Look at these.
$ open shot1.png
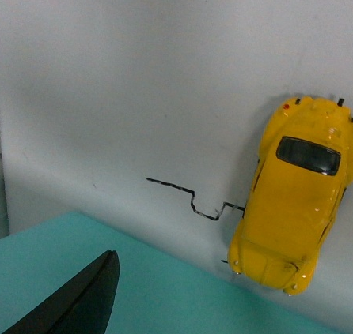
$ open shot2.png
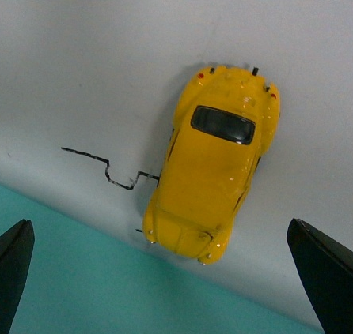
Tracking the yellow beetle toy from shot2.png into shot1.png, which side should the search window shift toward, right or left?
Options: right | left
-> right
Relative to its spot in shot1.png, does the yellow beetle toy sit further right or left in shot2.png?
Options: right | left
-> left
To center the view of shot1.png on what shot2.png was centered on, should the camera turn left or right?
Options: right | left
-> right
